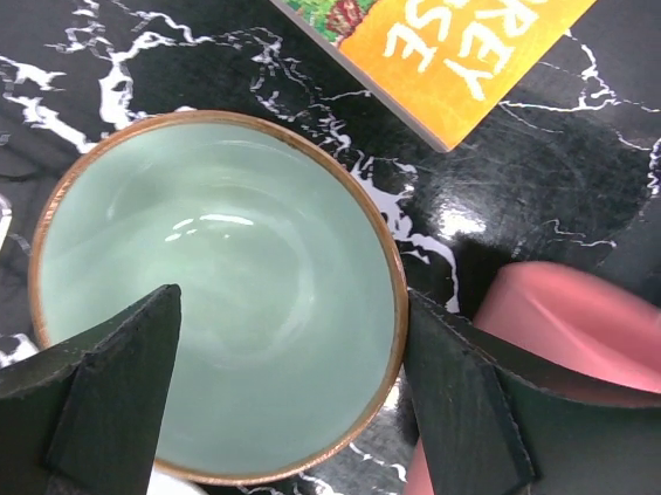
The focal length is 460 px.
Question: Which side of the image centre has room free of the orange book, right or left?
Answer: left

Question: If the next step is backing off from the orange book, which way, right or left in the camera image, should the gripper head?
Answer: left

